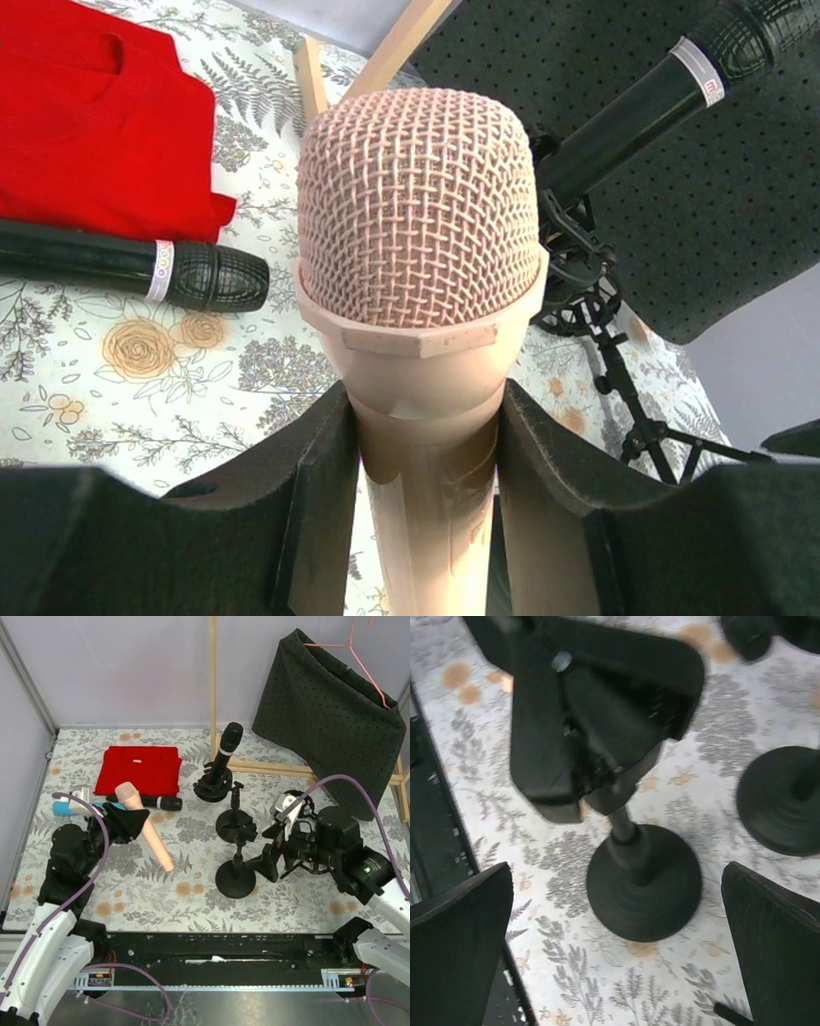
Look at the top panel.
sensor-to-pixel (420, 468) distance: 5 in
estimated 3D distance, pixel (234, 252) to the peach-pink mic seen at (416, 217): 12 in
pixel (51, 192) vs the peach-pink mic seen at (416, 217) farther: pixel (51, 192)
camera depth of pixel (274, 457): 4 in
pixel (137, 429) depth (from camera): 12 in
